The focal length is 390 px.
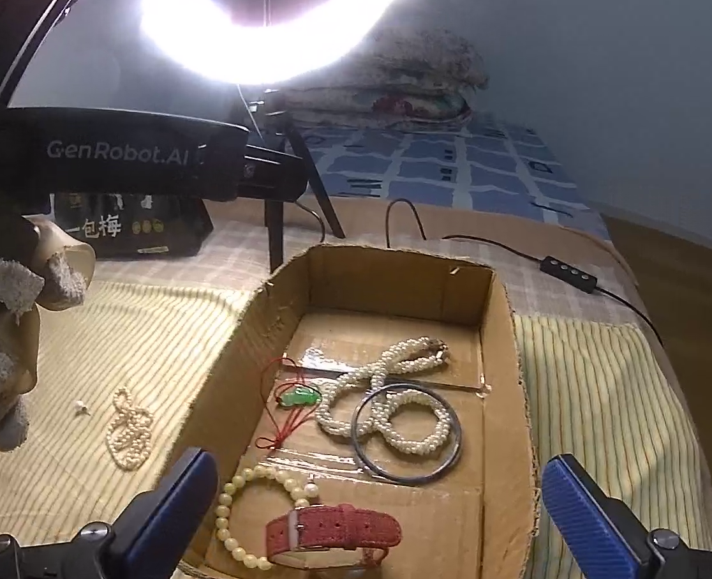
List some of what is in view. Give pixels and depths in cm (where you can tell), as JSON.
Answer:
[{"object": "cardboard box", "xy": [501, 302], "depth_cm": 27.6}, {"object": "white pearl necklace", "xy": [404, 360]}, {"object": "tiny earring", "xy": [81, 406], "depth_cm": 26.0}, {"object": "cream bead bracelet", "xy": [229, 522]}, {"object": "black tripod", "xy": [277, 223], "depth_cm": 42.0}, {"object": "small pearl strand", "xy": [127, 428]}]

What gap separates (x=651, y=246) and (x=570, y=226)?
1121 millimetres

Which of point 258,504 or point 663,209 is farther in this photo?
point 663,209

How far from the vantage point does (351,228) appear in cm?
50.5

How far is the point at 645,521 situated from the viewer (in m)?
0.171

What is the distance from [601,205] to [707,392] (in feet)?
3.483

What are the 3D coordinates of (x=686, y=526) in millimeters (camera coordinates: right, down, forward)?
(229, 155, 160)

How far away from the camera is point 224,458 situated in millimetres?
211

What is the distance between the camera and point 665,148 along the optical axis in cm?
122.9

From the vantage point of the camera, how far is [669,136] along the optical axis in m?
1.193

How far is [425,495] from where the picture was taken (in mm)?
206

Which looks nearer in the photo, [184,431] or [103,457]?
[184,431]

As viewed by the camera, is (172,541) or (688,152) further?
(688,152)

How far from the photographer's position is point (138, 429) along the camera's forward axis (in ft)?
0.808

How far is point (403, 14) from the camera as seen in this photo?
1.220 meters

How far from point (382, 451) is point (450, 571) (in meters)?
0.090

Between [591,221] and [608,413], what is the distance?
0.466 m

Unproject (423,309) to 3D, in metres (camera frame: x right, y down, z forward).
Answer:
(0.059, 0.017, 0.337)
